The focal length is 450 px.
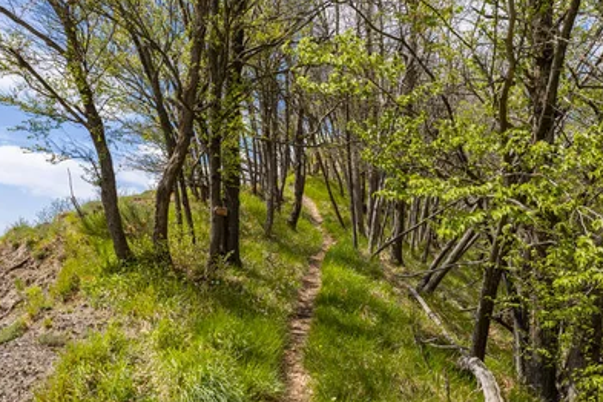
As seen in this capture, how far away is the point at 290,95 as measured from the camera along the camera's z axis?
48.5ft

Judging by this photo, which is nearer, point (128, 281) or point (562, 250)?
point (562, 250)

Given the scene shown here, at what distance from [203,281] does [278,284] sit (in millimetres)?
2333

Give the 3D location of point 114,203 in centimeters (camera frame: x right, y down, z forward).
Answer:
(-409, 6, 976)

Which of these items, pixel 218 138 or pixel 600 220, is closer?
pixel 600 220

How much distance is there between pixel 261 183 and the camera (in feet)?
80.6

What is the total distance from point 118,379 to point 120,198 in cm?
1115

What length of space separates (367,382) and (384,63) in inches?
196

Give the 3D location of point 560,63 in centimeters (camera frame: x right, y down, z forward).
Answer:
(313, -166, 560)

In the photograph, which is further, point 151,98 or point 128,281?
point 151,98

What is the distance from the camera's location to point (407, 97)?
315 inches

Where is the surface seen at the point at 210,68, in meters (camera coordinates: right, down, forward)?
(-1.84, -2.68, 9.21)

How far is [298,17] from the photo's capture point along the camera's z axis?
371 inches

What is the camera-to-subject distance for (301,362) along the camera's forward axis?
24.5ft

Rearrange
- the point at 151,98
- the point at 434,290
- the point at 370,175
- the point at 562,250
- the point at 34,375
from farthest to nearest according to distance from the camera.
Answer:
the point at 370,175
the point at 434,290
the point at 151,98
the point at 34,375
the point at 562,250

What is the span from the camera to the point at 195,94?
30.8 ft

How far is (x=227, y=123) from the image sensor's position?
9452 millimetres

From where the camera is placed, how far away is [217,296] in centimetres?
852

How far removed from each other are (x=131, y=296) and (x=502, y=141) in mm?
6782

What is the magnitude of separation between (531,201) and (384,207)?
12.1m

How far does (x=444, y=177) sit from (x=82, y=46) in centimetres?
755

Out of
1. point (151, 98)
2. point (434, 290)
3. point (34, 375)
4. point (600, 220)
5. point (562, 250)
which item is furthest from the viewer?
point (434, 290)

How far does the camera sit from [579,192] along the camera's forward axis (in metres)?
5.40
